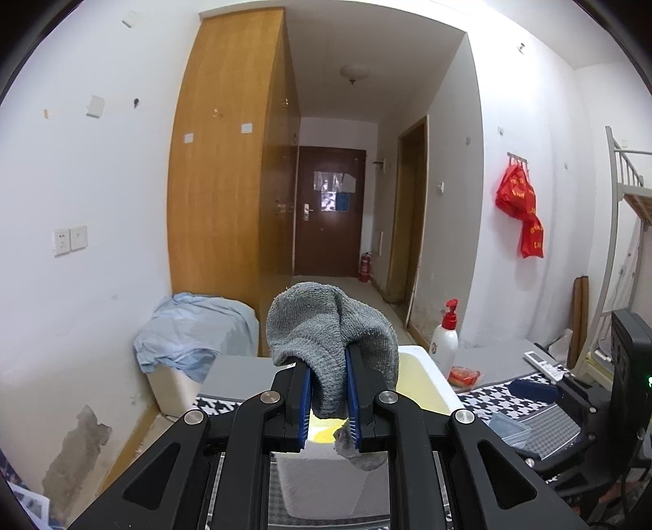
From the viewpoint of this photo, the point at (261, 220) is 136.2 cm away.
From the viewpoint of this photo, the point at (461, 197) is 144.3 cm away.
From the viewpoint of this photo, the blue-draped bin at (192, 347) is 96.3 cm away.
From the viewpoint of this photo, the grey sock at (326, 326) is 10.9 cm away.
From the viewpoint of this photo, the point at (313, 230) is 382.1 cm away.
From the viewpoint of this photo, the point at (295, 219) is 375.4 cm away.
